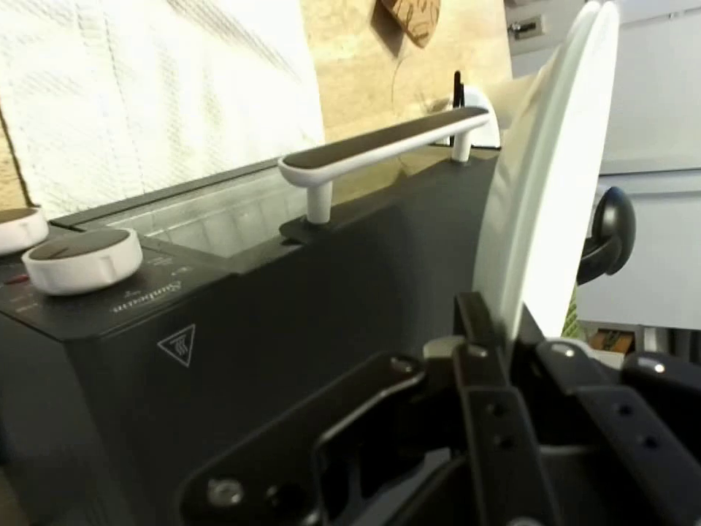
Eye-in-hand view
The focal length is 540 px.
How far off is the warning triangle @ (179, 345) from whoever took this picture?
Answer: 21.1 centimeters.
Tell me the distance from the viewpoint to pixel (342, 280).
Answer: 27.7 centimeters.
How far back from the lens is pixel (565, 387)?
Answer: 10.7 centimeters.
